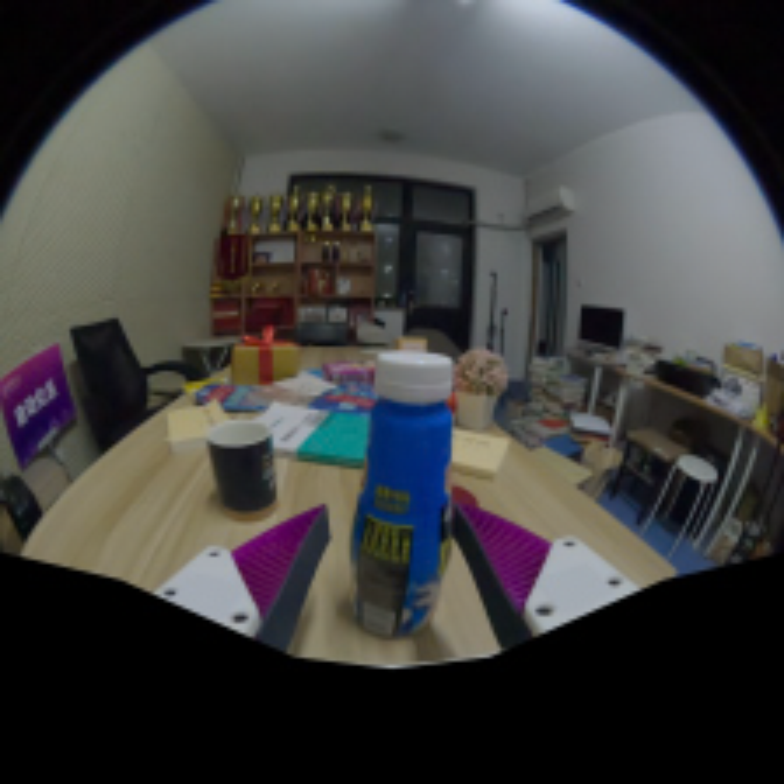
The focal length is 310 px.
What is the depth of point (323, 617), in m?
0.199
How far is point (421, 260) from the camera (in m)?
3.447
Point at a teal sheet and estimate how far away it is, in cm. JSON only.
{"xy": [334, 439], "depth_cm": 51.8}
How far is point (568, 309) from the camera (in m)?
2.883
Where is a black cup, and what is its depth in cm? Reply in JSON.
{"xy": [243, 460], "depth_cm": 29.4}
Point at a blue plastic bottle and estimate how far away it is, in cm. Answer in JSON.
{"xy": [404, 509], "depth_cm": 15.1}
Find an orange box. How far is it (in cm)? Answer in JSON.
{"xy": [264, 358], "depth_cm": 83.4}
